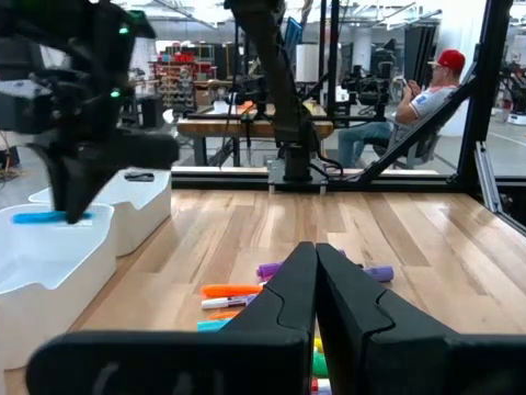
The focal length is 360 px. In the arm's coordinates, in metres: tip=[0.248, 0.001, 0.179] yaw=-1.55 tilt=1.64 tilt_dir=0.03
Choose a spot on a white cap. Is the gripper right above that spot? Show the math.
White cap: pixel (213, 303)
Going straight down, the gripper lands: below the image
Error right in the image ≈ -0.093 m
Error up in the image ≈ 0.244 m
Image right, in the arm's axes = (cos(yaw), sin(yaw)) = (cos(-1.55), sin(-1.55)) = (0.021, -1.000)
Image up, in the arm's axes = (-sin(yaw), cos(yaw)) = (1.000, 0.021)
Move = error right × image right + error up × image up = -0.093 × (0.021, -1.000) + 0.244 × (1.000, 0.021) = (0.242, 0.098) m
Target = tip + move = (0.248, 0.001) + (0.242, 0.098) = (0.490, 0.099) m
Distance to move = √(0.242² + 0.098²) = 0.261 m
Lined up (within 0.02 m)? 0.261 ≥ 0.02, so no
